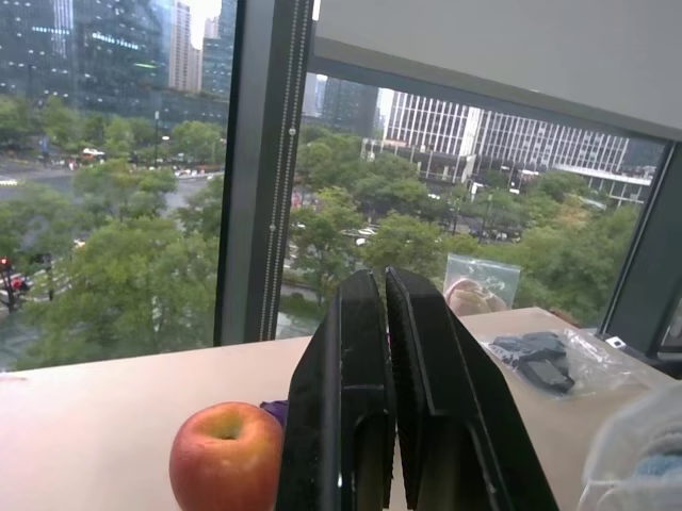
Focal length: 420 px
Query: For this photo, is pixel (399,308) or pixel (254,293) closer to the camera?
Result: From the camera's viewpoint, the closer of pixel (399,308) and pixel (254,293) is pixel (399,308).
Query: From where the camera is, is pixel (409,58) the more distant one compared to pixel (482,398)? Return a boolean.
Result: true
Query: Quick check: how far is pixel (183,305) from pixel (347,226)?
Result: Going straight from pixel (183,305) to pixel (347,226) covers 40.4 centimetres.
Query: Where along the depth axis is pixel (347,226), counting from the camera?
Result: In camera coordinates, pixel (347,226) has a depth of 97.8 centimetres.
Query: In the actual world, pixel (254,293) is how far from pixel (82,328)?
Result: The 3D distance between pixel (254,293) and pixel (82,328) comes to 36.0 centimetres.
